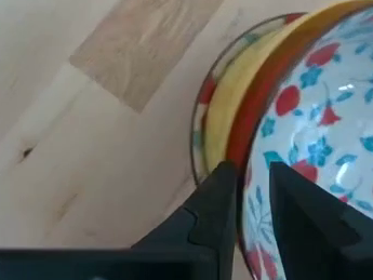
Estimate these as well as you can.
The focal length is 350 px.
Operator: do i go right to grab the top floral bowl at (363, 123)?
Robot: Yes.
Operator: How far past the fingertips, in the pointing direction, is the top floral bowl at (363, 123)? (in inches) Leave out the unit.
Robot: 2.5
